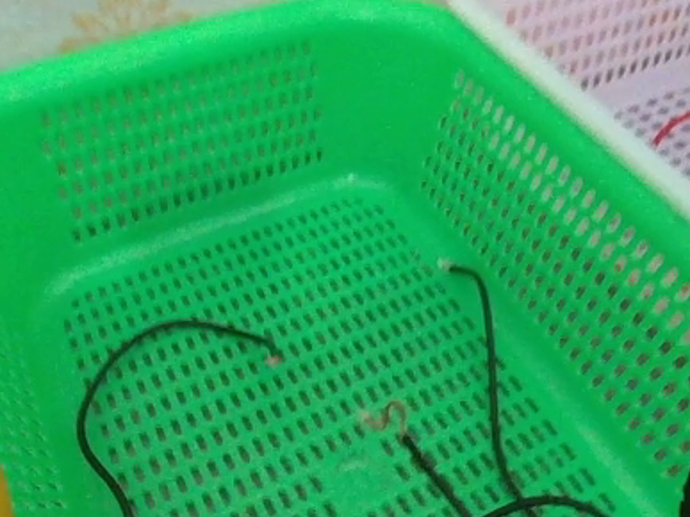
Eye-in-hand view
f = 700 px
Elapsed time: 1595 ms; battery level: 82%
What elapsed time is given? The elapsed time given is 1595 ms.
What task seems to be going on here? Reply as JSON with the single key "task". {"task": "picking up or sorting cables in baskets"}
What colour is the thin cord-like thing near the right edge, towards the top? Red
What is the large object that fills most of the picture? A green plastic basket
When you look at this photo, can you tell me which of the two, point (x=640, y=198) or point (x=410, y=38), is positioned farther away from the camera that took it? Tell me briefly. Point (x=410, y=38) is deeper.
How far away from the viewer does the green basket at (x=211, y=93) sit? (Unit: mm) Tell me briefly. Estimated at 320 mm.
